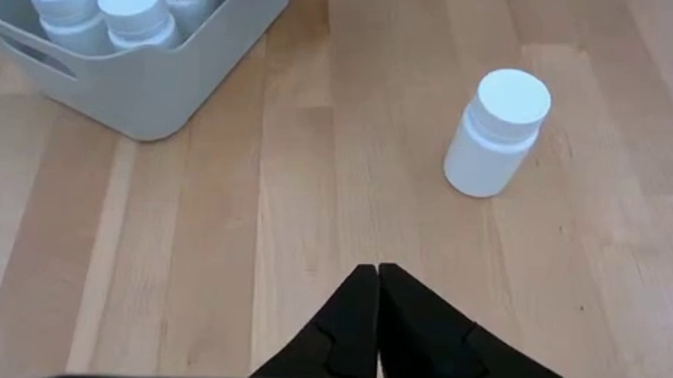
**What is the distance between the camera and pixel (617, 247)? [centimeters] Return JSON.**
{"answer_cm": 27.0}

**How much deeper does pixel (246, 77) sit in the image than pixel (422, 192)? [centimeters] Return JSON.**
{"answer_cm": 4.4}

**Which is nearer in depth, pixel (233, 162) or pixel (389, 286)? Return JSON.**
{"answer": "pixel (389, 286)"}

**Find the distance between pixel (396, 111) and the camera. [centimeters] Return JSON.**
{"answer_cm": 31.6}

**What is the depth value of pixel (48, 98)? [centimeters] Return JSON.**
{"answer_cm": 31.4}

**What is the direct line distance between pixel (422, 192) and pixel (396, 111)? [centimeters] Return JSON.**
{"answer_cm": 6.3}

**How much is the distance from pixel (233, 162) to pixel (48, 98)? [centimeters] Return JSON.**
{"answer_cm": 14.2}

